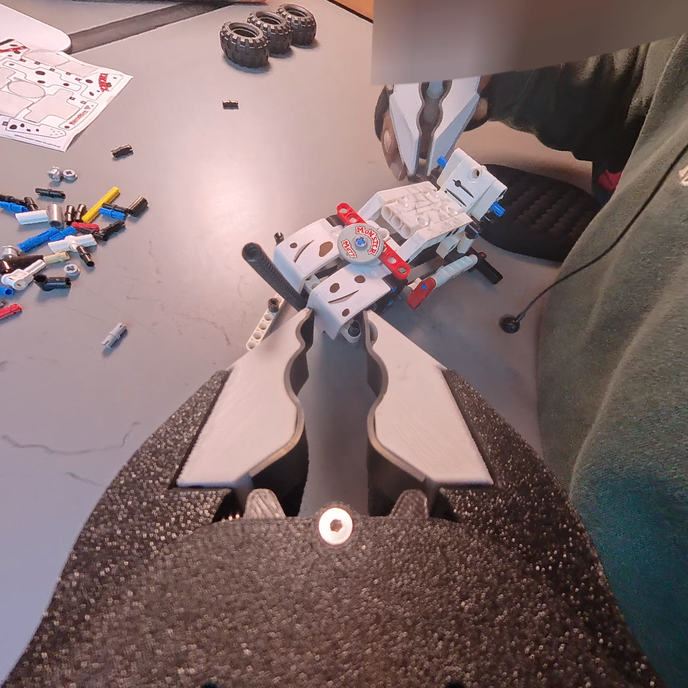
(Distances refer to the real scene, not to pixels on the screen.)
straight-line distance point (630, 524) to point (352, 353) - 17.5 cm
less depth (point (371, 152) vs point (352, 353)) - Point (352, 353)
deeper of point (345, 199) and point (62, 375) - Point (345, 199)
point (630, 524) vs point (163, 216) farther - Point (163, 216)
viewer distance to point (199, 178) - 25.6 cm
